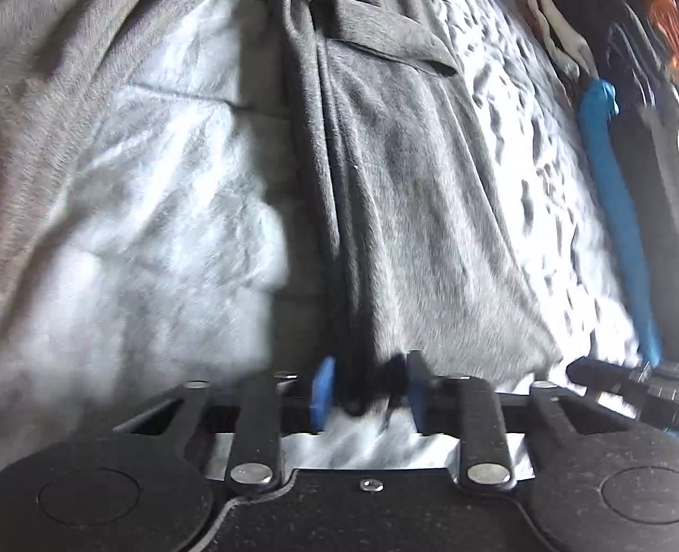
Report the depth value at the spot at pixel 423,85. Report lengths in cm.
26.3 cm
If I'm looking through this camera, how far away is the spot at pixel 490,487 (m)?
0.055 m
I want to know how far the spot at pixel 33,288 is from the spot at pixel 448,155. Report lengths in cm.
24.6 cm
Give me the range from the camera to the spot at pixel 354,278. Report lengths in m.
0.165 m
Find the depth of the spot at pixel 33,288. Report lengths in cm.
10.5 cm
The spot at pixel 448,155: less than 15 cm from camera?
nope
